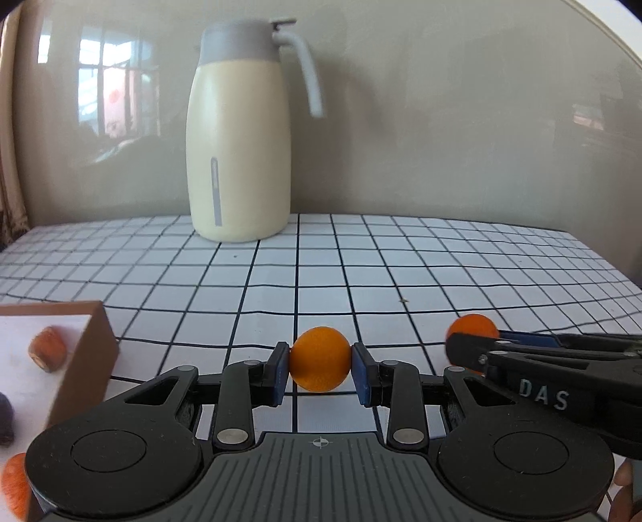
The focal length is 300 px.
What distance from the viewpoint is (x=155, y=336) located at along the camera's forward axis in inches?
8.14

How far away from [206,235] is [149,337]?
0.572 ft

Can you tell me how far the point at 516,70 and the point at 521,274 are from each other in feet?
1.254

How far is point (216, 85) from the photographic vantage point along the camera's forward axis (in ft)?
0.858

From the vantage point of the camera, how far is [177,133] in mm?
400

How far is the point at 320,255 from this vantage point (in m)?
0.330

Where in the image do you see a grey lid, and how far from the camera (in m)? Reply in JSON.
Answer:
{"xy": [238, 43], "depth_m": 0.241}

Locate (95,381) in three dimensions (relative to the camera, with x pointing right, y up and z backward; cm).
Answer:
(-14.2, -6.6, -14.2)

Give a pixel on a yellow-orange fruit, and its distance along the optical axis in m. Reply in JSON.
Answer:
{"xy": [320, 358], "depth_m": 0.135}

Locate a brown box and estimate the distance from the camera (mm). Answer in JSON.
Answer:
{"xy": [86, 353], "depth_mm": 136}

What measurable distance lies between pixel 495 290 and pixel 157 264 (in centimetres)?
37.3

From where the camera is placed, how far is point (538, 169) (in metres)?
0.447

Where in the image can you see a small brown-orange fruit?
(47, 348)

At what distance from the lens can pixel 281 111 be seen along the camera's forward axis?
12.09 inches

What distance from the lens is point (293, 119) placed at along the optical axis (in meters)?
0.404

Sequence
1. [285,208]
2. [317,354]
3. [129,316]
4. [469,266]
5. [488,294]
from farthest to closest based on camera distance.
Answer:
[285,208], [469,266], [488,294], [129,316], [317,354]

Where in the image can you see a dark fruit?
(6,422)

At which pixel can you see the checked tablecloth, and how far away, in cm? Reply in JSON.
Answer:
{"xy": [441, 273], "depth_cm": 31.0}

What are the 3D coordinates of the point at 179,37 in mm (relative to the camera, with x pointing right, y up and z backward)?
(-222, 376, -319)

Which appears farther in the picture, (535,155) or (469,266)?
(535,155)

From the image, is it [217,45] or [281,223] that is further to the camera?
[281,223]

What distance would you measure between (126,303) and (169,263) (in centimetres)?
8.0

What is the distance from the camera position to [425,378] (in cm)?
9.5
